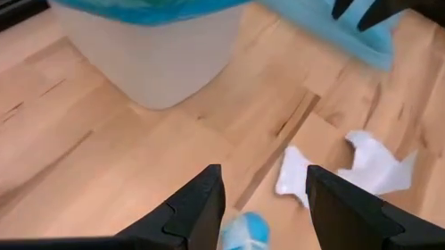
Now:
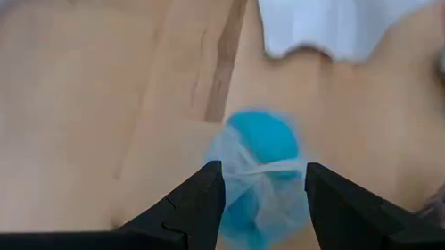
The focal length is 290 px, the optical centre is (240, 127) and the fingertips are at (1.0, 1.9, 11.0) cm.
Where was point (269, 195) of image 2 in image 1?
out of view
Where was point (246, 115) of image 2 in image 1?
[253, 216]
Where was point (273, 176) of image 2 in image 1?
[253, 245]
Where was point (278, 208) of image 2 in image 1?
out of view
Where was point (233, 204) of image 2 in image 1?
out of view
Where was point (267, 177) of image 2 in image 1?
[251, 244]
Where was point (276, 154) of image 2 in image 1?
[259, 237]
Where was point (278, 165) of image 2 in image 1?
[257, 242]
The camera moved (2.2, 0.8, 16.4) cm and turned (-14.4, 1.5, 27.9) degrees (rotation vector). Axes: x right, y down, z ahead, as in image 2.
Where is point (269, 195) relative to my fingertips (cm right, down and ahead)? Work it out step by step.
Same point in image 1: out of view, so can't triangulate
Estimated depth ≈ 10.9 cm
Right of the camera = (x - centre x) * depth / focal length = (269 - 240) * 10.9 / 290 = 1.1 cm
Down from the camera = (y - centre y) * depth / focal length = (195 - 127) * 10.9 / 290 = 2.6 cm
From the fingertips = (right, down, depth) - fingertips = (1.1, 2.6, 10.9) - (1.0, 1.9, 11.0) = (0.1, 0.7, -0.1) cm
Between the fingers? yes
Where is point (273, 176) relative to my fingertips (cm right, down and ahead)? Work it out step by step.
Same point in image 1: (253, 245)
Lens distortion: small, but the shift is too small to rely on once the turn is undone
Estimated depth ≈ 11.0 cm
Right of the camera = (x - centre x) * depth / focal length = (273 - 240) * 11.0 / 290 = 1.3 cm
Down from the camera = (y - centre y) * depth / focal length = (176 - 127) * 11.0 / 290 = 1.9 cm
From the fingertips = (right, down, depth) - fingertips = (1.3, 1.9, 11.0) - (1.0, 1.9, 11.0) = (0.3, 0.0, 0.0) cm
Between the fingers? yes
